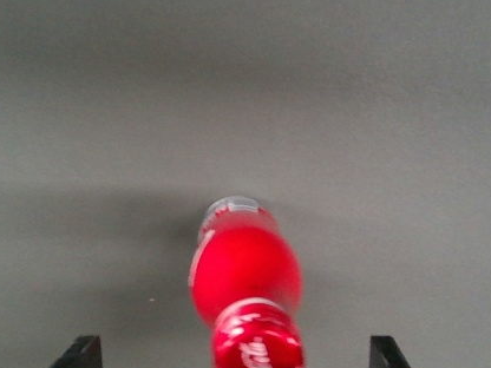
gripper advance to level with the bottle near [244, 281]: 0.8 inches
